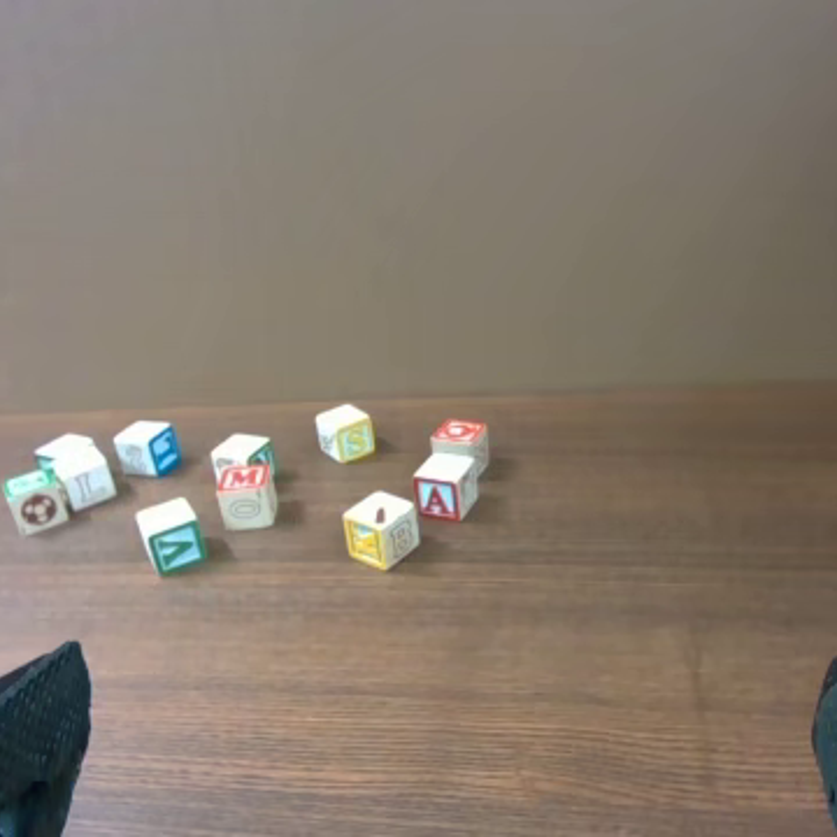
Side of the white cube seen at (x=245, y=484) with respect to the end effector: left or right? Tell me briefly. -> Going by the photo, left.
How far ahead of the fingertips, in the direction they point, is the green-faced cube seen at (x=168, y=521)? No need to be exact. Tell me briefly. -> Still 12 inches.
Is the green-faced cube seen at (x=168, y=521) to the gripper's left or to its right? Tell me briefly. -> From what I can see, left.
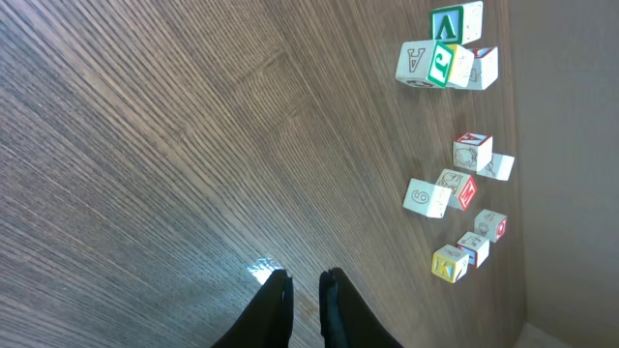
Side of the pale cube seen at (x=490, y=221) with respect to the end effector: left or right? Tell me briefly. -> Going by the photo, right.
How far ahead of the fingertips, in the direction they point, is the pale cube seen at (x=490, y=221)? No need to be exact. Tell me briefly. -> Still 11 inches.
Is the white cube seen at (x=427, y=199) to the gripper's left or to its right? Tell me briefly. -> From what I can see, right.
